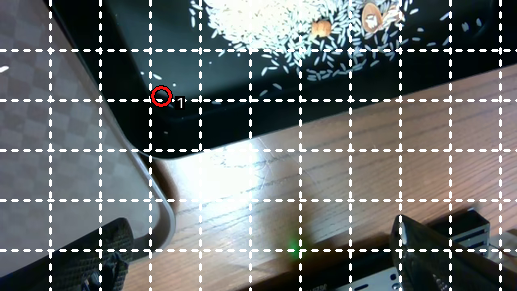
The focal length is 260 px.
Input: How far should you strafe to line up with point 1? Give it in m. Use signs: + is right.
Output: -0.067
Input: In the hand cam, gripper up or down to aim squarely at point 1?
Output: up
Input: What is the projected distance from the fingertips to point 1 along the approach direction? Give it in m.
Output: 0.109
